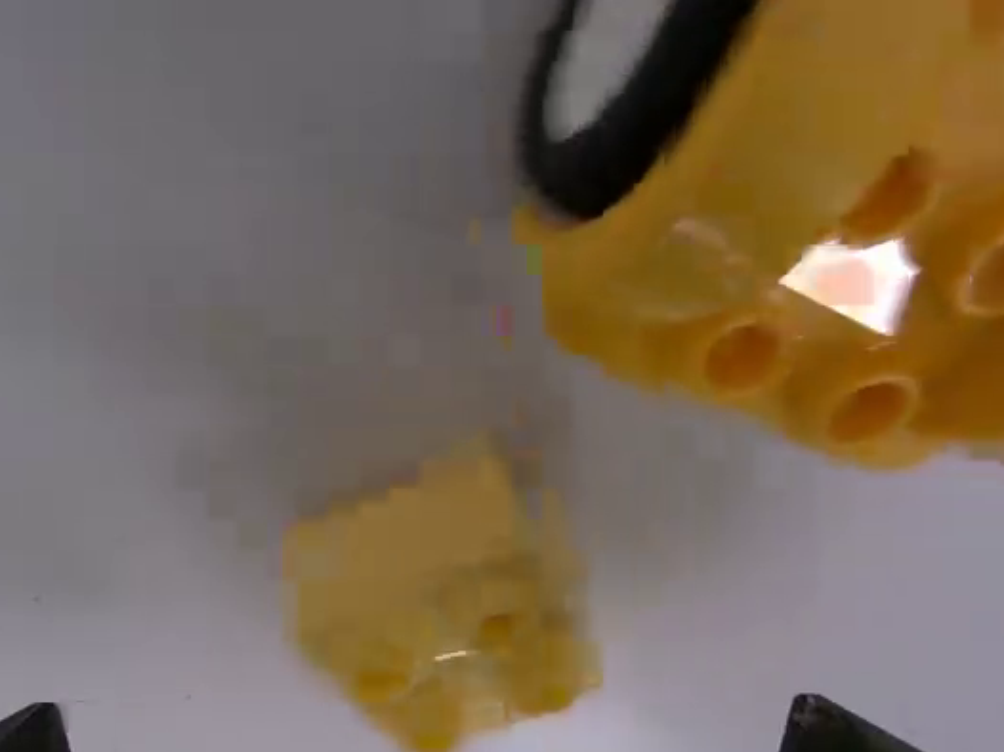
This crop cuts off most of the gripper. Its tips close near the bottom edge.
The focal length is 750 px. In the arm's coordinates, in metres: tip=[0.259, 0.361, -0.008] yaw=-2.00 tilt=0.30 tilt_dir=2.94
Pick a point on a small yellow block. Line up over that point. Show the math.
Small yellow block: pixel (430, 600)
Where the gripper would land: (423, 694)
Offset right in the picture ≈ 0.001 m
Offset up in the picture ≈ 0.014 m
Picture right, in the arm's axes = (cos(yaw), sin(yaw)) = (cos(-2.00), sin(-2.00)) = (-0.416, -0.909)
Picture up, in the arm's axes = (-sin(yaw), cos(yaw)) = (0.909, -0.416)
Move = offset right × picture right + offset up × picture up = 0.001 × (-0.416, -0.909) + 0.014 × (0.909, -0.416) = (0.012, -0.007) m
New position = tip + move = (0.259, 0.361) + (0.012, -0.007) = (0.271, 0.354) m
Distance to move = √(0.012² + (-0.007)²) = 0.014 m
Lined up before the move (within 0.02 m)? 0.014 < 0.02, so yes
